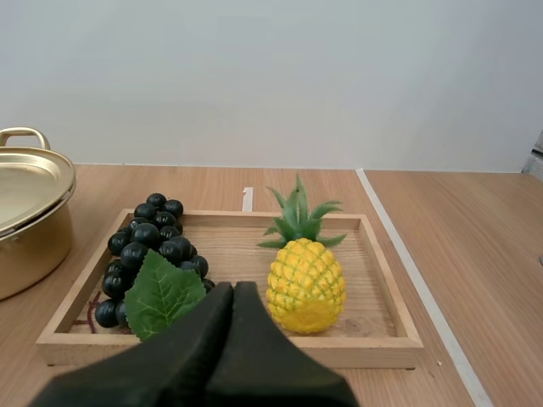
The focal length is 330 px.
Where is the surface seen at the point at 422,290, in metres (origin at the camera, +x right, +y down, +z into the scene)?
(0.137, 0.077, 0.300)

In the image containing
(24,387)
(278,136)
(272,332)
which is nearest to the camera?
(272,332)

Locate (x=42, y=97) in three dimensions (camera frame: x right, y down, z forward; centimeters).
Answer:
(-30.4, -14.5, 42.8)

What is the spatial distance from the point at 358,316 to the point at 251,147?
0.29 m

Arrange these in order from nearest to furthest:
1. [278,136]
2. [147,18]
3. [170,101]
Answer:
[147,18]
[170,101]
[278,136]

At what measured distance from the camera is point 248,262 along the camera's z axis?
31.0cm

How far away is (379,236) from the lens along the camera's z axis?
1.193ft

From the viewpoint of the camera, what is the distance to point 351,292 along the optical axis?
0.28 metres

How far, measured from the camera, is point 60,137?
0.46 m

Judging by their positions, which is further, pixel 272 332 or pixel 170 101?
pixel 170 101

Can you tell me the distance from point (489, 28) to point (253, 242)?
15.30 inches

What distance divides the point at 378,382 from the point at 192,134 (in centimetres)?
37.7

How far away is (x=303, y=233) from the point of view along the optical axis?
276mm

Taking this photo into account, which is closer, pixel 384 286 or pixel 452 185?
pixel 384 286

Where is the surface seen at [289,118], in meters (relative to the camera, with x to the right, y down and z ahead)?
(0.022, -0.123, 0.455)

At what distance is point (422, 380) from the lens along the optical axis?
0.23 metres

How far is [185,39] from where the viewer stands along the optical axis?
395 millimetres

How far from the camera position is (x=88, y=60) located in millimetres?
404

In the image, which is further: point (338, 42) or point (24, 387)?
point (338, 42)

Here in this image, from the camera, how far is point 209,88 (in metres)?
0.43

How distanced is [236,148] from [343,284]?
30.0cm

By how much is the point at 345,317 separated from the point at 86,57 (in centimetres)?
42.2

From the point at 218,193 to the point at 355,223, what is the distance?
0.589 ft
